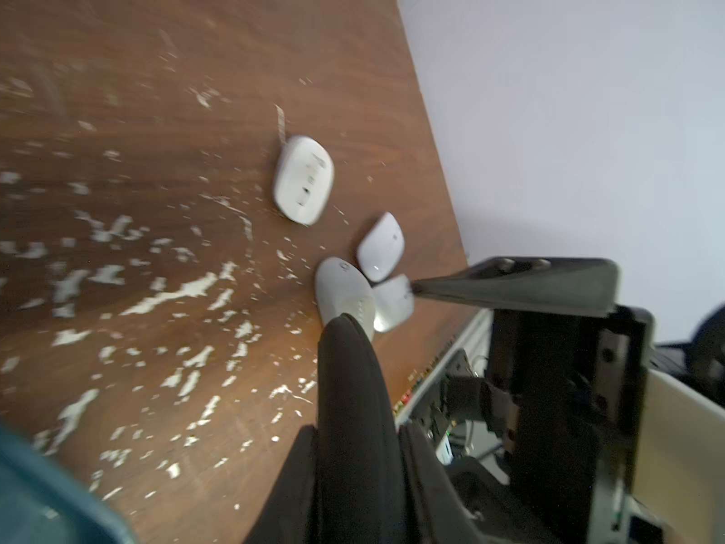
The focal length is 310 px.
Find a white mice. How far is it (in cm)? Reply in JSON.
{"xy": [345, 293], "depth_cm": 32.5}
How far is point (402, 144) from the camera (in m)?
0.540
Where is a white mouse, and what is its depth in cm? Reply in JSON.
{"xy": [305, 167], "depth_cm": 31.9}
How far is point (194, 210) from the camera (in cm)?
25.3
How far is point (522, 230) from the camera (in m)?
0.645
